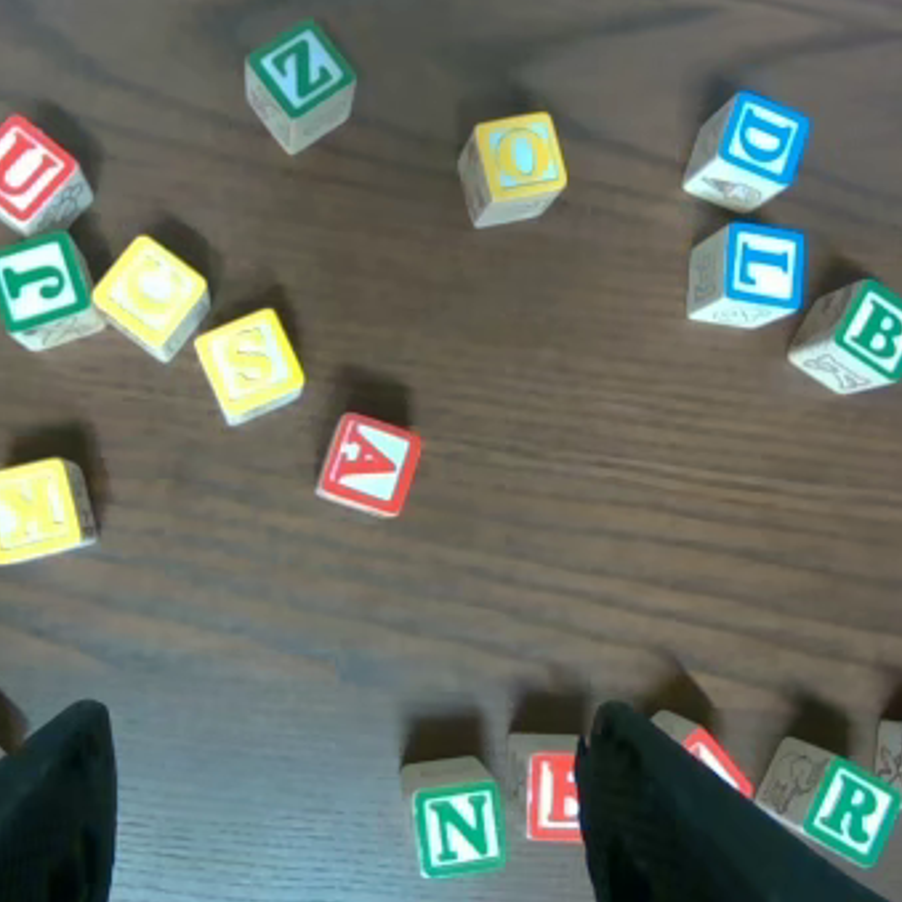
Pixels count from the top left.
Operator: Hauling the block at (301, 78) over to the red-rimmed cube at (25, 179), which side of the block at (301, 78) is the leading side, left or right?
Robot: left
Operator: Picture this frame reflected across its horizontal center line. On which side of the red-rimmed cube at (25, 179), right or left, does the block at (301, 78) land?
Robot: right
